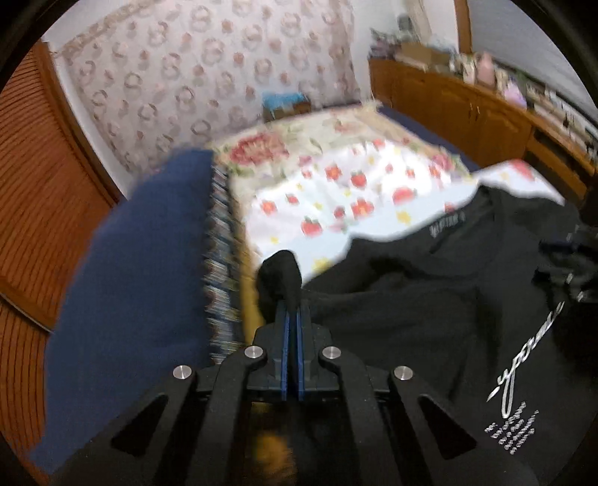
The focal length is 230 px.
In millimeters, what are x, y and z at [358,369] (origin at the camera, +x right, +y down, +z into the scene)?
(22, 39, 67)

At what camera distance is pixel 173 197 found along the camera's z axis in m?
0.13

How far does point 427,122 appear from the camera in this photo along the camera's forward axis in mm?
1253

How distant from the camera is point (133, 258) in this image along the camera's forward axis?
0.328 feet

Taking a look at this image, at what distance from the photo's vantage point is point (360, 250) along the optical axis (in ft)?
0.56

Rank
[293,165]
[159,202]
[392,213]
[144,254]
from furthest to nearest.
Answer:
[293,165]
[392,213]
[159,202]
[144,254]

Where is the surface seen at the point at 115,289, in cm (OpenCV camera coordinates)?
(-8.9, 1.9, 8.8)

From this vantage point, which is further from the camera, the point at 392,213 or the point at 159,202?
the point at 392,213

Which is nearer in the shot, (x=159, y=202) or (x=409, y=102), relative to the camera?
(x=159, y=202)

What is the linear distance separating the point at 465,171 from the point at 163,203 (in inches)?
34.69

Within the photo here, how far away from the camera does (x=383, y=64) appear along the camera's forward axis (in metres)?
1.30

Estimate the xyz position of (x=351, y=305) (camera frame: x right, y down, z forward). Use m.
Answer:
(0.037, 0.035, 0.140)

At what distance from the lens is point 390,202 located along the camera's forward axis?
0.53 m

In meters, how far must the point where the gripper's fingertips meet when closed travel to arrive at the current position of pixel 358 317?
0.04

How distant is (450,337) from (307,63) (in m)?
1.93

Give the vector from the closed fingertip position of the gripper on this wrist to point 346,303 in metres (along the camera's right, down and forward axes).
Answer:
(0.033, -0.002, 0.009)

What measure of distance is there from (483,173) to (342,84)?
1.81 m

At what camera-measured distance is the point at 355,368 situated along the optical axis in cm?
6.8

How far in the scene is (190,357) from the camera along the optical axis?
87mm

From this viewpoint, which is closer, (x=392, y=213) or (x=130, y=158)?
(x=392, y=213)

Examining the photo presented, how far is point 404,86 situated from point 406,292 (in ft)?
6.04

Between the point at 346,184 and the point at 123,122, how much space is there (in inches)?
69.19

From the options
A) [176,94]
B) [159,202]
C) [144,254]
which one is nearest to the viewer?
[144,254]

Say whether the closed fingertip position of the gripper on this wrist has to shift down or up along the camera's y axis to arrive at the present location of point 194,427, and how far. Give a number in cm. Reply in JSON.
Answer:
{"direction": "down", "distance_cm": 2.1}

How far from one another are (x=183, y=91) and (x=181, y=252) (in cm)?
177.7

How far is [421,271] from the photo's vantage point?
6.34 inches

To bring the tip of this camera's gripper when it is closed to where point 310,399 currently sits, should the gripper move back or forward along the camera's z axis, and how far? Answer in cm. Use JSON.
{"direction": "back", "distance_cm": 6.6}
